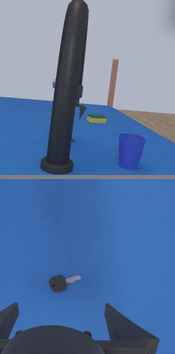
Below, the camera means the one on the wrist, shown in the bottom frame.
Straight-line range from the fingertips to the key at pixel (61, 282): 90 millimeters.
